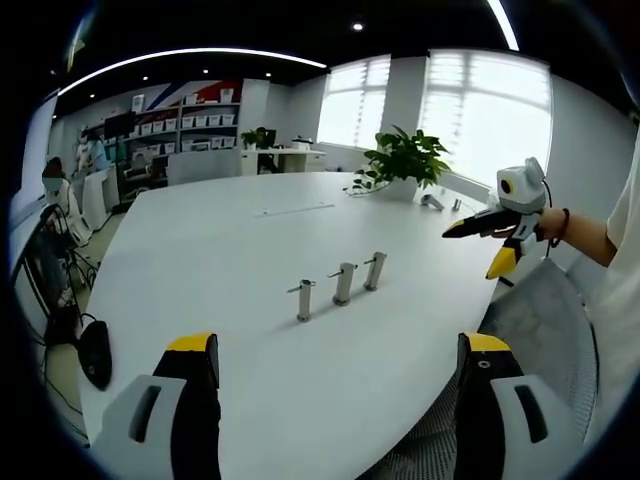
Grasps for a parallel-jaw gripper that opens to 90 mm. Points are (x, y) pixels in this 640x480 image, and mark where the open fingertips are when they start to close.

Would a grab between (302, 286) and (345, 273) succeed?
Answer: No

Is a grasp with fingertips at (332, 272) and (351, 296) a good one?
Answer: Yes

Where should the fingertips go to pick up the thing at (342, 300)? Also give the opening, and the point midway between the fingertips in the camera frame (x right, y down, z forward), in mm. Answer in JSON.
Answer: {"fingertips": [[327, 280], [360, 289]], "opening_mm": 50, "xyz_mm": [14, 58, 301]}

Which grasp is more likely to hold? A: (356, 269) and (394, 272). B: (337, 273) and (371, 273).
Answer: A

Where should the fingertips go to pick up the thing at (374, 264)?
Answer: [[361, 275], [389, 265]]

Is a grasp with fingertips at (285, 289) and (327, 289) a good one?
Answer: No

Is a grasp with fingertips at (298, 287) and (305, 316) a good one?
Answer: Yes

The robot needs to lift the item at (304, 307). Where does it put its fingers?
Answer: [[277, 303], [323, 302]]

